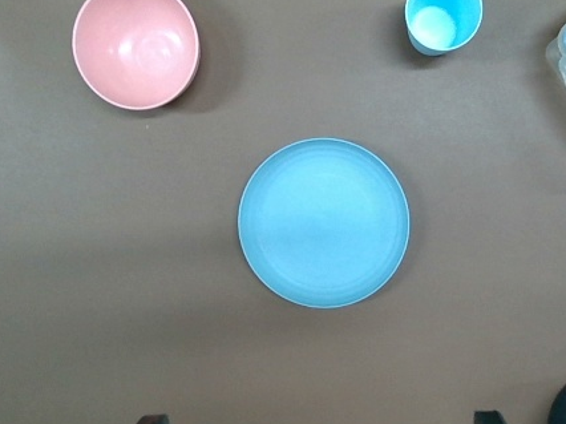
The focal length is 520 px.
Comparing the real sizes of the pink plate near <134, 40> and the blue plate near <323, 206>, the larger is the blue plate.
To reach the horizontal middle of the picture, the pink plate near <134, 40> must slide right.
If the robot picked up the blue plate near <323, 206>, it would carry it to the pink plate near <134, 40> by moving it to the left in the frame.
